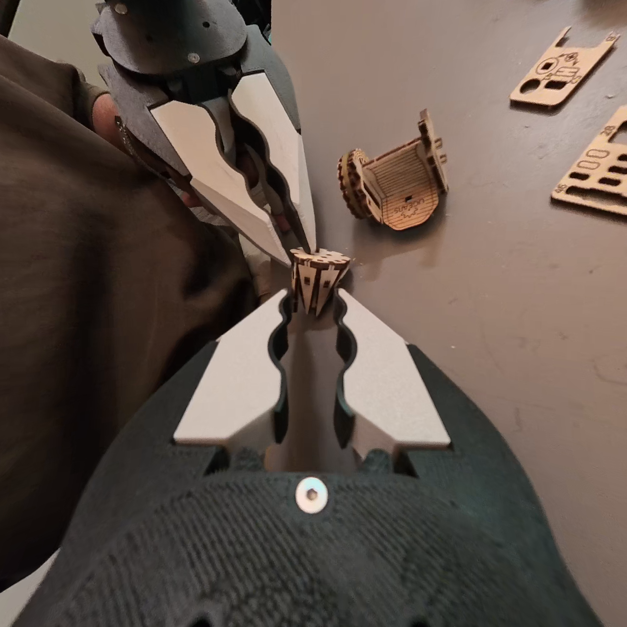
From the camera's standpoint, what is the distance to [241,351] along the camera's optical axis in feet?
0.294

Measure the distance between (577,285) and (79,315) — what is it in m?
0.299

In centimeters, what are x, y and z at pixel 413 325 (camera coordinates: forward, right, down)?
(12.8, 4.9, 0.6)

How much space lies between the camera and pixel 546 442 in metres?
0.092

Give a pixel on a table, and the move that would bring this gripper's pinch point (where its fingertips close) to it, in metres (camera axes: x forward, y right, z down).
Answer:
(496, 157), offset (-0.031, 0.085, -0.058)

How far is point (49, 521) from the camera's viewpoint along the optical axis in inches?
7.21

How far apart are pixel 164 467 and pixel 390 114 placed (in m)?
0.207

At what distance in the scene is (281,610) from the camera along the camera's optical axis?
3.8cm

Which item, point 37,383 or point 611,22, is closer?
point 611,22

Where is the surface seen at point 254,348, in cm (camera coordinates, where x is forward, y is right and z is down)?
(9.1, -2.0, 1.2)

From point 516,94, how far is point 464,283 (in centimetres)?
9.0

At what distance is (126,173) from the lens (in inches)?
10.08

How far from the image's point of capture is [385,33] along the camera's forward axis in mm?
182

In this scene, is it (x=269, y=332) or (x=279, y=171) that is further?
(x=279, y=171)

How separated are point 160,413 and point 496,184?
0.158 meters

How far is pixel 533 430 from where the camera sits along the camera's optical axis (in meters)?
0.094

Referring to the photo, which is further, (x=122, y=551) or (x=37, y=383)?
(x=37, y=383)

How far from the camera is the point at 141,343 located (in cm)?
22.7
